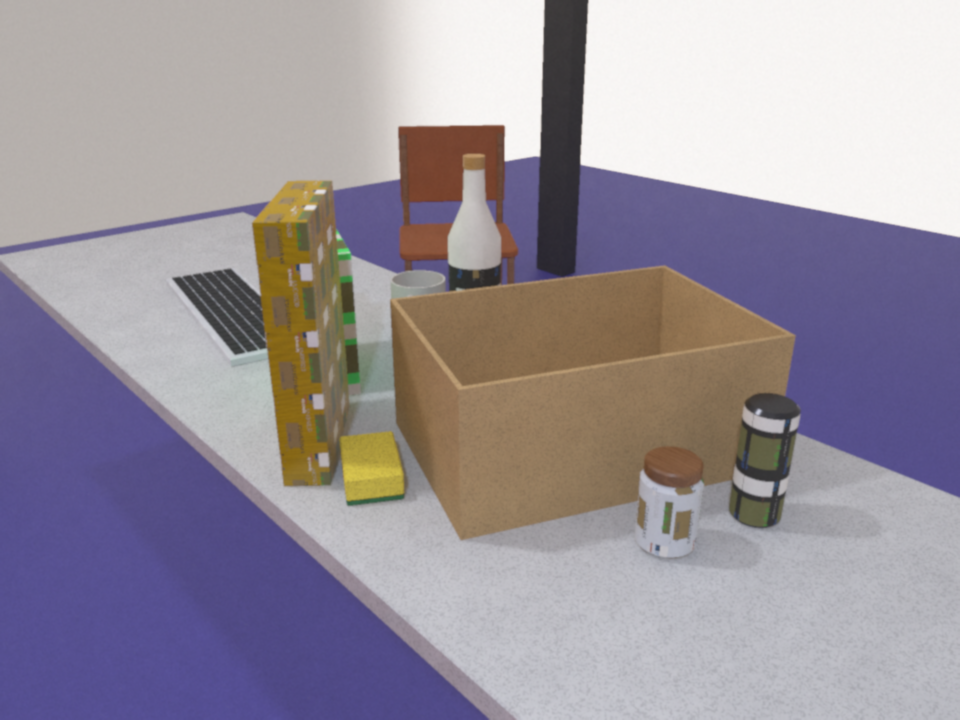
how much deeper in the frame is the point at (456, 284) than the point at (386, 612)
Approx. 41.6 centimetres.
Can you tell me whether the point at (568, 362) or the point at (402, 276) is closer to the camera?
The point at (568, 362).
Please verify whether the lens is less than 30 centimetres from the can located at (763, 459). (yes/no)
No.
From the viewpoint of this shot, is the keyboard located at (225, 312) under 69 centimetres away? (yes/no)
No.
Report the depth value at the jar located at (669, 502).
Approx. 75.3 centimetres.
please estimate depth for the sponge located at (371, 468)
Approx. 87.3 centimetres.
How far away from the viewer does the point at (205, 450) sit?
Approx. 100.2 centimetres.
